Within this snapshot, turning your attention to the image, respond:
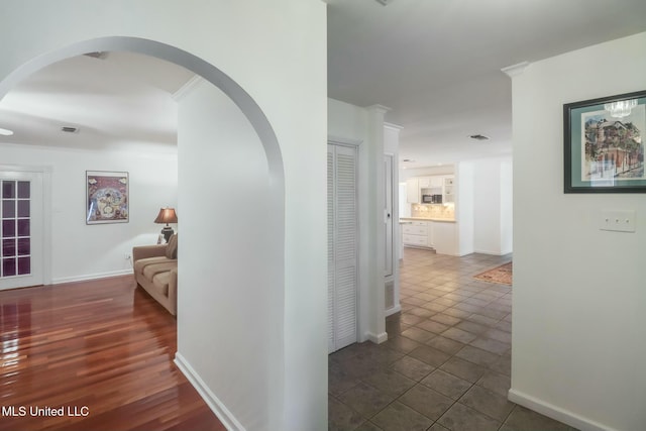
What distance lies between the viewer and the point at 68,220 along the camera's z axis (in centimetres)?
569

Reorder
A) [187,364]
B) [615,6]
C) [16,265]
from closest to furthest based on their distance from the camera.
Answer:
[615,6] → [187,364] → [16,265]

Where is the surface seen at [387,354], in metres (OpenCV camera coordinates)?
(0.62, 1.35, 2.95)

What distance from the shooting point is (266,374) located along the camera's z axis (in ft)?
5.28

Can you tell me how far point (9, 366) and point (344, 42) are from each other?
12.9 feet

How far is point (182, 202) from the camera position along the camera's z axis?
107 inches

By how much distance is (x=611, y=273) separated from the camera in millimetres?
1858

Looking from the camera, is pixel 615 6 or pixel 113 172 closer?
pixel 615 6

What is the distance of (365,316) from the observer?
326 cm

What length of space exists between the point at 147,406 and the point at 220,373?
2.07 feet

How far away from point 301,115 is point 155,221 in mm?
5873

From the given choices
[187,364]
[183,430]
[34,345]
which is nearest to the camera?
[183,430]

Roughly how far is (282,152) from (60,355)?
3311 millimetres

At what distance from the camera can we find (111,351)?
3.06 meters

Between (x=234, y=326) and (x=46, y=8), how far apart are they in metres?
1.71

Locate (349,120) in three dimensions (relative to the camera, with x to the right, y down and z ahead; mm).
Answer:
(270, -959, 3086)

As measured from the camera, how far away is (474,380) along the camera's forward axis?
2.52 metres

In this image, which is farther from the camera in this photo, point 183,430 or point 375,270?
point 375,270

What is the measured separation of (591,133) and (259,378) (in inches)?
98.3

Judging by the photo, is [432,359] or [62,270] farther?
[62,270]

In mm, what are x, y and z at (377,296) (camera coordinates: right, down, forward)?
(572, 856, 3234)

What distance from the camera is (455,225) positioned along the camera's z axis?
790 cm

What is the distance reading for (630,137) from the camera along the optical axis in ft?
5.90
